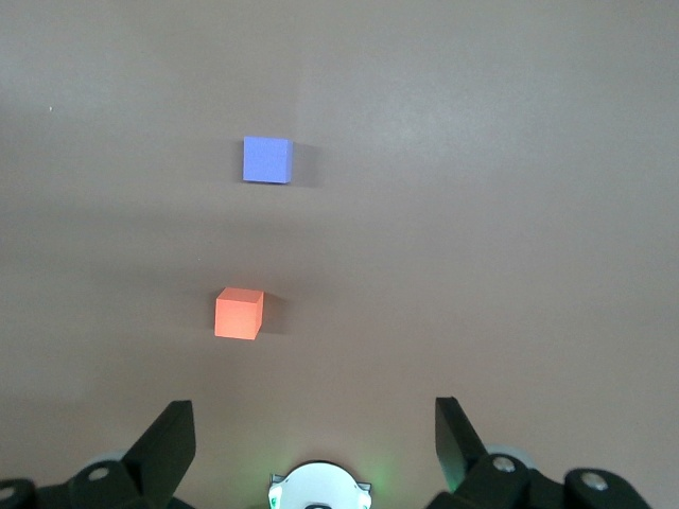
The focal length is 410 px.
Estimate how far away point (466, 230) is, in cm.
64.2
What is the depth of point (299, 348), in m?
0.696
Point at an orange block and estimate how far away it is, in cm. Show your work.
Position in the image: (239, 306)
Endpoints: (236, 337), (240, 289)
Size in pixels = √((240 − 236)² + (337 − 289)²) = 48 px
Actual size ≈ 7.7 cm
Depth = focal length × actual size / size in pixels = 410 × 7.7 / 48 = 65.8 cm
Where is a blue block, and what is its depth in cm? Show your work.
Position in the image: (267, 161)
Endpoints: (244, 159), (292, 161)
Size in pixels = √((292 − 244)² + (161 − 159)²) = 48 px
Actual size ≈ 6.6 cm
Depth = focal length × actual size / size in pixels = 410 × 6.6 / 48 = 56.4 cm
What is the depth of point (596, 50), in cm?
57.7
